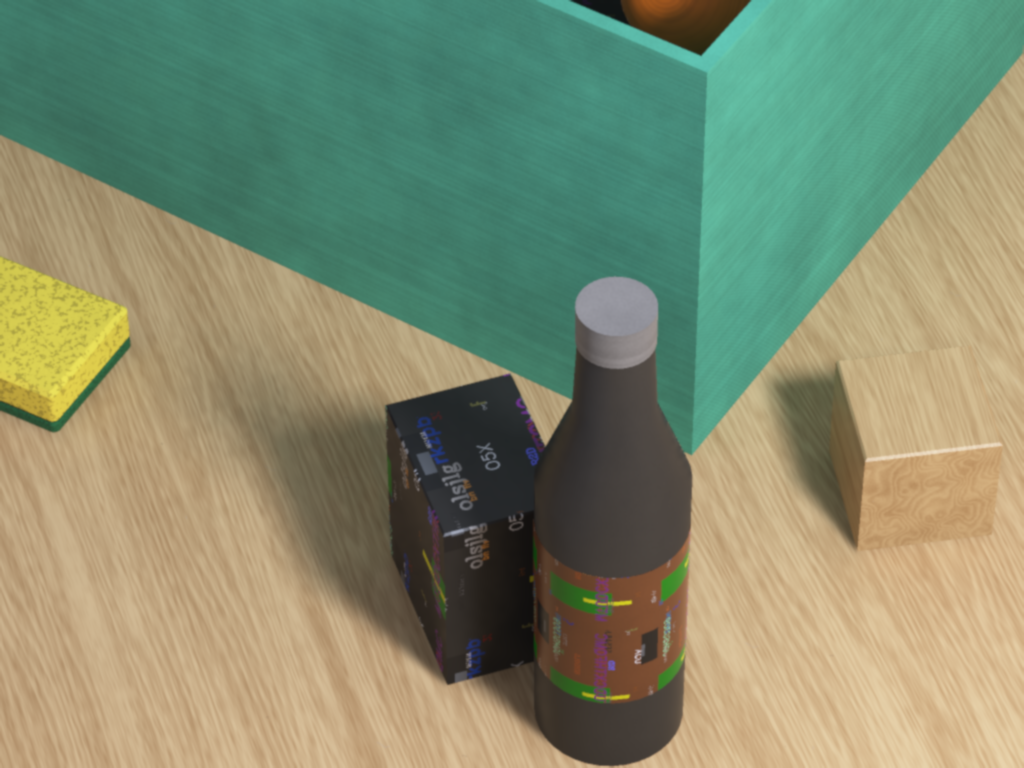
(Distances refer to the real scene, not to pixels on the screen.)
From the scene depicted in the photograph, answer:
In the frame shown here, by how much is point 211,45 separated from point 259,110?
3.5 centimetres

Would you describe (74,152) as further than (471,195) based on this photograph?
Yes

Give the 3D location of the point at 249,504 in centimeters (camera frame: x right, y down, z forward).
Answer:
(-11.0, 5.1, 172.6)

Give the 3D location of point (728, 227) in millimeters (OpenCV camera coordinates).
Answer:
(88, -64, 1671)

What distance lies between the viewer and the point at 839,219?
5.859 feet

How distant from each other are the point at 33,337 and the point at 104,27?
5.51 inches

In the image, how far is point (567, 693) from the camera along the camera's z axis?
1.605 meters

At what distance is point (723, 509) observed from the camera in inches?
67.81

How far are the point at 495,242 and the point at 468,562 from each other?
0.577 ft

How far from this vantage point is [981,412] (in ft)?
5.518

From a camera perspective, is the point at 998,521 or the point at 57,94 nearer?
the point at 998,521

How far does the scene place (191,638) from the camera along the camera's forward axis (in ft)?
5.498

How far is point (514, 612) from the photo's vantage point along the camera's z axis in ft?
5.376

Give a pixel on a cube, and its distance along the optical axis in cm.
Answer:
[914,448], 166.8 cm

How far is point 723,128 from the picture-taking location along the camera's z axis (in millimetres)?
1622

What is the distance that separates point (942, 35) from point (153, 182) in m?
0.357

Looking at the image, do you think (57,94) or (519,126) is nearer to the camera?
(519,126)

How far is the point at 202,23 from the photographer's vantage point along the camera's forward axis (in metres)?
1.742
